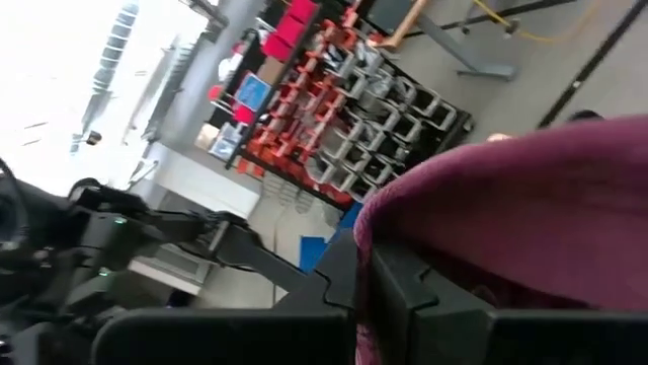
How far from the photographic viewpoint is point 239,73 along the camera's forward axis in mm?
4084

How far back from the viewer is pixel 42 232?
24.6 cm

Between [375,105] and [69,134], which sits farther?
[69,134]

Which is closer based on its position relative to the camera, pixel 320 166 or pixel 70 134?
pixel 320 166

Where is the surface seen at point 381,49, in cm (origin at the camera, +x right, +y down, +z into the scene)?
(35.0, -84.8, 203.7)

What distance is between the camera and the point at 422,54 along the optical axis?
3.404m

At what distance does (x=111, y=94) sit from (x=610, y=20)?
441.0 centimetres

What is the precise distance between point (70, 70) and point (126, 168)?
166.5cm

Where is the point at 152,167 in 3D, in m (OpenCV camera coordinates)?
(-2.654, -0.255, 4.967)

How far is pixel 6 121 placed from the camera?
2875mm

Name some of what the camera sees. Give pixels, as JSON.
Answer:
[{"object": "maroon cloth", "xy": [527, 212]}]

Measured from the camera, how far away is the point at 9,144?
9.957ft

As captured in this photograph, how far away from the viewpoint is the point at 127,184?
4776mm

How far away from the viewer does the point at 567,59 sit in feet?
5.605

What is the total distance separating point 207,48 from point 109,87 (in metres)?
1.411

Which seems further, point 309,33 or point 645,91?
point 309,33

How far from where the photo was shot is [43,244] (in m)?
0.239

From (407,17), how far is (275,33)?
2.524ft
